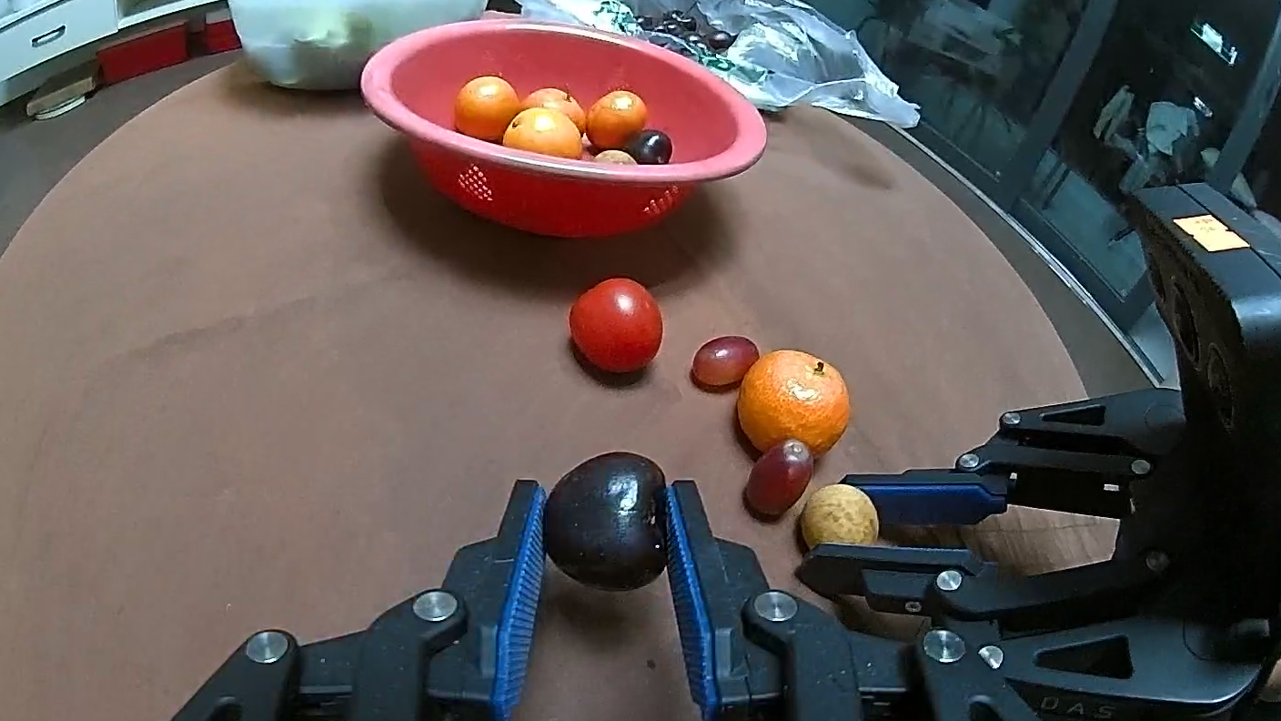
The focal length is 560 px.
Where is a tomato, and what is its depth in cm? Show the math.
Position in the image: (617, 325)
Edges: (615, 278), (615, 377)
Span in pixels = 377 - 278 = 99 px
Real span ≈ 3.6 cm
Distance from the camera = focal length * real span / span in pixels = 560 * 3.6 / 99 = 20.4 cm
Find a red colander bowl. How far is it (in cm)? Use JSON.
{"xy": [567, 202], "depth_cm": 22.3}
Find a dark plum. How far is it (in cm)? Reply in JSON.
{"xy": [605, 534], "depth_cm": 11.2}
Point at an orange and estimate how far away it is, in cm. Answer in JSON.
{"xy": [794, 402], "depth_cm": 18.5}
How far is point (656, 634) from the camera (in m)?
0.15
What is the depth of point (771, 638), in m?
0.07
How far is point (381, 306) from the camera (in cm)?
21.4
